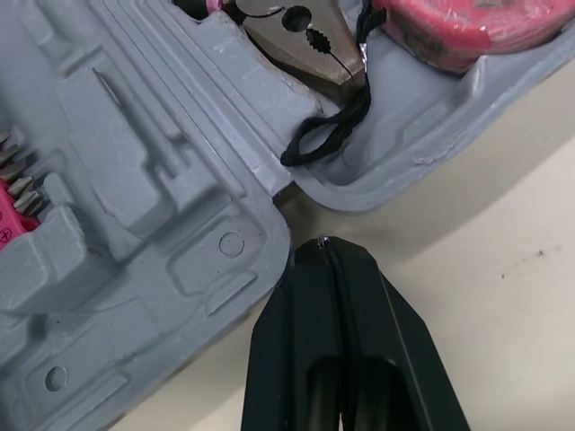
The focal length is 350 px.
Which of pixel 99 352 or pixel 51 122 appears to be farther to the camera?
pixel 51 122

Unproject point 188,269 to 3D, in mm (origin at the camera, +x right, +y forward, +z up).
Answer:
(-30, 102, -15)

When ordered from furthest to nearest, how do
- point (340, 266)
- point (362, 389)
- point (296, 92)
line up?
1. point (296, 92)
2. point (340, 266)
3. point (362, 389)

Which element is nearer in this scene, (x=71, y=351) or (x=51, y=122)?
(x=71, y=351)

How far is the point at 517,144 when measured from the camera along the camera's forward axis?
3.93 inches

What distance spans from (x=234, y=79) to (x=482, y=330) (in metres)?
0.101

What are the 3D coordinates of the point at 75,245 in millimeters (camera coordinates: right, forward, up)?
(-66, 107, -8)

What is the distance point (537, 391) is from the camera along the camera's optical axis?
87mm

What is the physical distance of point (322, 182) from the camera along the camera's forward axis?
0.319 ft

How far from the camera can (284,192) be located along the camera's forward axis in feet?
0.323

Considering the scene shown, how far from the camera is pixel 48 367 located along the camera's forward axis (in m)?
0.106

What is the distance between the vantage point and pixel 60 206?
10.8 cm

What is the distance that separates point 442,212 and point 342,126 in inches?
1.48

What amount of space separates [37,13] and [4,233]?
3.77 inches

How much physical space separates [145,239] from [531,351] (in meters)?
0.110

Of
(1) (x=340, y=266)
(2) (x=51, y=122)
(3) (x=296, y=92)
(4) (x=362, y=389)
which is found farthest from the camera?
(2) (x=51, y=122)

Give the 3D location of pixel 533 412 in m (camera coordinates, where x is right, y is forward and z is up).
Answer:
(0.060, 0.087, -0.048)

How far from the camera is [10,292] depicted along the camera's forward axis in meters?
0.107

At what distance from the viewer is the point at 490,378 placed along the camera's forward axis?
9.0 centimetres

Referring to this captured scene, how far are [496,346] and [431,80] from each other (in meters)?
0.076

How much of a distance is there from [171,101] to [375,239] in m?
0.075

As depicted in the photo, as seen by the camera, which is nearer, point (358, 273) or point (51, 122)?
point (358, 273)

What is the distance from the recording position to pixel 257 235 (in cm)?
10.0
